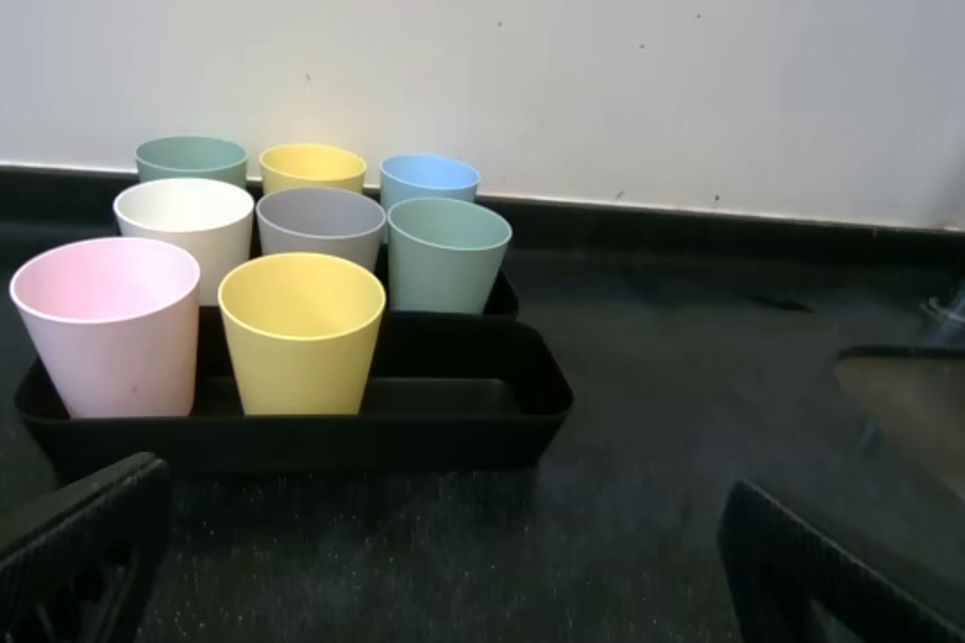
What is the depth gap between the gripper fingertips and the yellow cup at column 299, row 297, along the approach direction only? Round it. To be level with the yellow cup at column 299, row 297, the gripper must still advance 20 cm.
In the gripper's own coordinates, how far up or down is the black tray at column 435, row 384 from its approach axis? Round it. For the arm to point straight at the black tray at column 435, row 384, its up/down shift in the gripper's frame is 12 cm down.
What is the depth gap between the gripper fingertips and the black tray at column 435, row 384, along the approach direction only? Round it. To be level with the black tray at column 435, row 384, the gripper must still advance 23 cm.
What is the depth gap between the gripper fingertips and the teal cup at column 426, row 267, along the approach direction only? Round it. To be level with the teal cup at column 426, row 267, the gripper must still advance 25 cm.
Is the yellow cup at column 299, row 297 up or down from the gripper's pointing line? For pointing at the yellow cup at column 299, row 297, the required vertical shift in gripper coordinates is down.
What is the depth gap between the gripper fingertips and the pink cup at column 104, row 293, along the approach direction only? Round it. To be level with the pink cup at column 104, row 293, the gripper must still advance 17 cm.
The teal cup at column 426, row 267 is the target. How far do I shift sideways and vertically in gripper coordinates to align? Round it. In the gripper's frame, pointing the fingers straight at the teal cup at column 426, row 267 calls for a shift of 1 cm left and 5 cm down.
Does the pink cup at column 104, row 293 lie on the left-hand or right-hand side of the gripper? Compared with the jaws, the pink cup at column 104, row 293 is off to the left.
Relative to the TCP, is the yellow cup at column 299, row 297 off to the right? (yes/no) No
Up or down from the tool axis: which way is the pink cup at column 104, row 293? In the tool frame, pointing straight at the pink cup at column 104, row 293 requires the gripper to move down.
